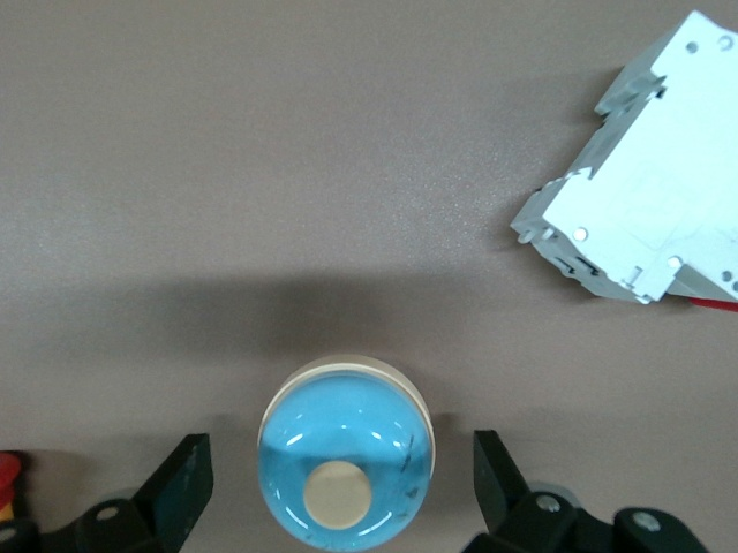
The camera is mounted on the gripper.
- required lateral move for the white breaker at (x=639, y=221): right
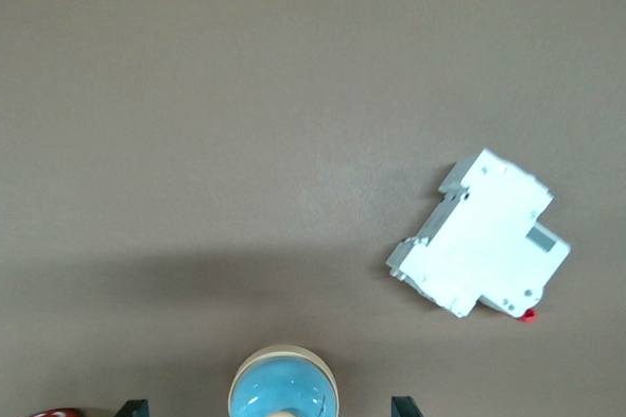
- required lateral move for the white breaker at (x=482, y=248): right
